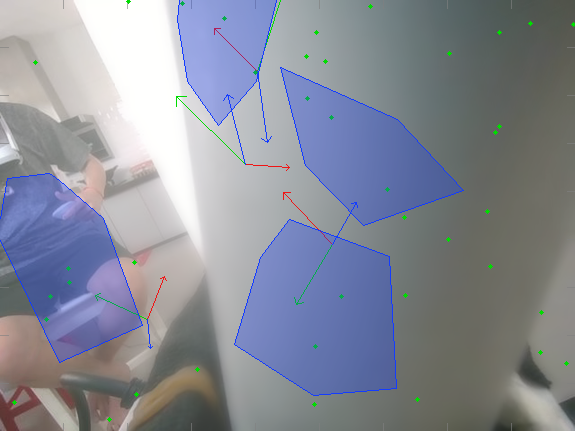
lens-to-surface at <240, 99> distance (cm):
4.8
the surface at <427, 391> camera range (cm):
6.1
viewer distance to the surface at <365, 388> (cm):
6.0
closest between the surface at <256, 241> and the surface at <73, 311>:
surface at <256, 241>
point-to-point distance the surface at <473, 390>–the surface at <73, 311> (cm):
110.1
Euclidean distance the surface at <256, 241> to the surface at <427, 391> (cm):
3.9
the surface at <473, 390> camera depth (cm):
6.2
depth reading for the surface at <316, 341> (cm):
5.7
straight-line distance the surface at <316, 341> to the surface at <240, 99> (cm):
3.8
